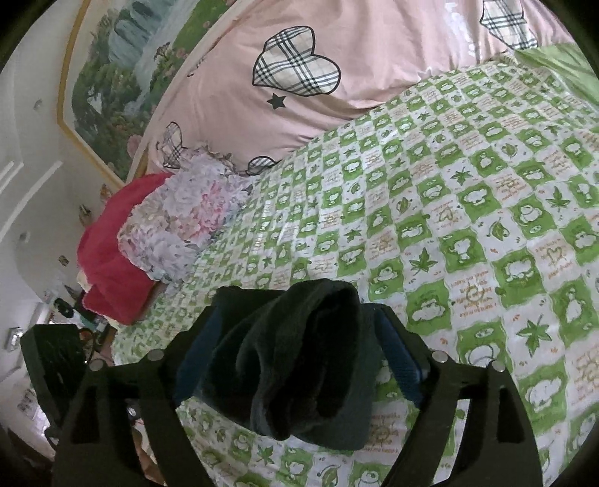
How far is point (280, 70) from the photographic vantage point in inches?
14.86

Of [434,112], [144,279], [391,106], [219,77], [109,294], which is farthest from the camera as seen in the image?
[144,279]

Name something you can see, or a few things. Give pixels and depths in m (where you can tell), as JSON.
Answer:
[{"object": "red blanket", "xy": [109, 270], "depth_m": 0.513}, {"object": "pants", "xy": [307, 360]}, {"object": "floral pillow", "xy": [180, 221], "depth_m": 0.574}, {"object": "framed landscape painting", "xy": [112, 75]}]

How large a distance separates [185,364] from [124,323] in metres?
0.691

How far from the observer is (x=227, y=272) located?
0.455 meters

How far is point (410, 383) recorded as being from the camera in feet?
0.225

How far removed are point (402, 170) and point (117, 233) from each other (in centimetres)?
77.2

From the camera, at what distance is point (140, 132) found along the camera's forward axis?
84.9 centimetres

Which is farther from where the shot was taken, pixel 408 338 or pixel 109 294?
pixel 109 294

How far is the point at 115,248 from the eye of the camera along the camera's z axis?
547 millimetres

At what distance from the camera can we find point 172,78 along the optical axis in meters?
0.608

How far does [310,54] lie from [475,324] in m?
0.517

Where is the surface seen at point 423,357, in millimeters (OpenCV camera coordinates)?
(48, 42, 71)

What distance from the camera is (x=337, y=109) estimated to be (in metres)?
0.432

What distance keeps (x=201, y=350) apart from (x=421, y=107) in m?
0.465

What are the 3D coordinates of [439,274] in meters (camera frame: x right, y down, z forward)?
(0.118, 0.022, 0.166)

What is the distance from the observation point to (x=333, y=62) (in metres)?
0.352

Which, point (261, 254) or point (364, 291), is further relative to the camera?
point (261, 254)
